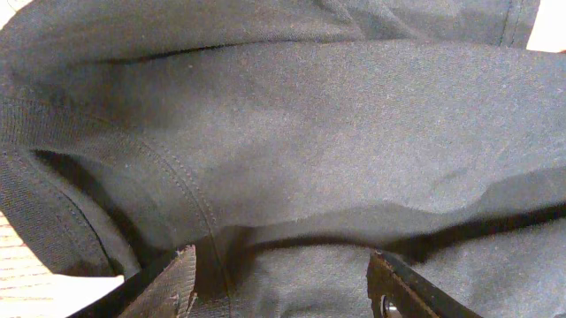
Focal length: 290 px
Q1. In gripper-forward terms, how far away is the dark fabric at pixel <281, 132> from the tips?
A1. Close to 7.8 centimeters.

